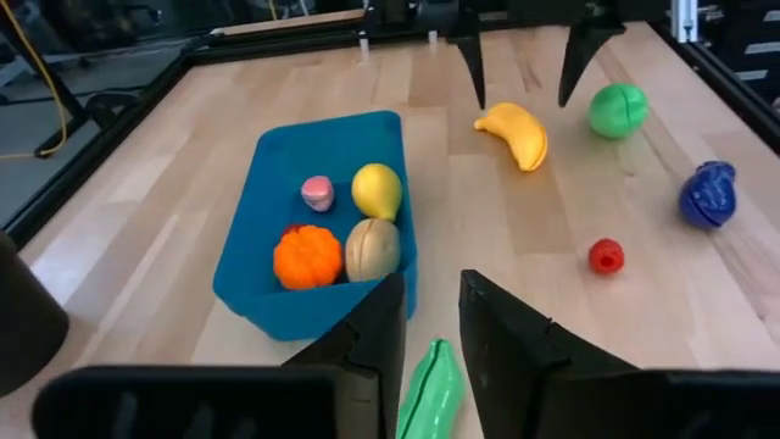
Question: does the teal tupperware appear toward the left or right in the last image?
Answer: left

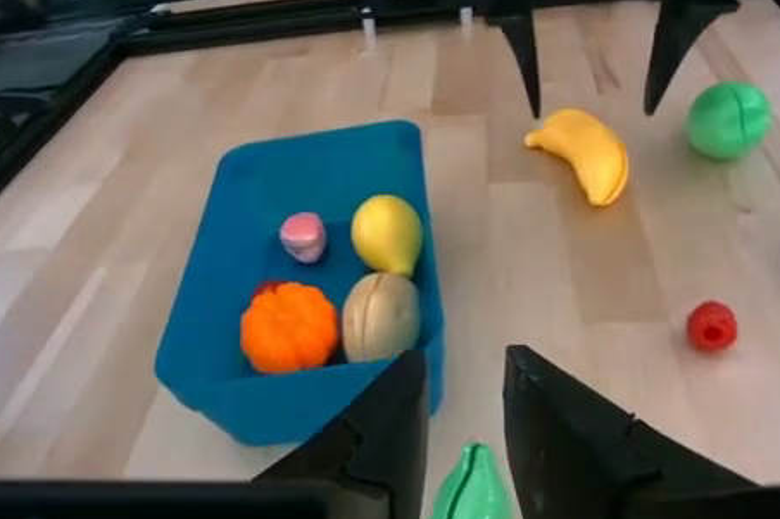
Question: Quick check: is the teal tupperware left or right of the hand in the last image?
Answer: left

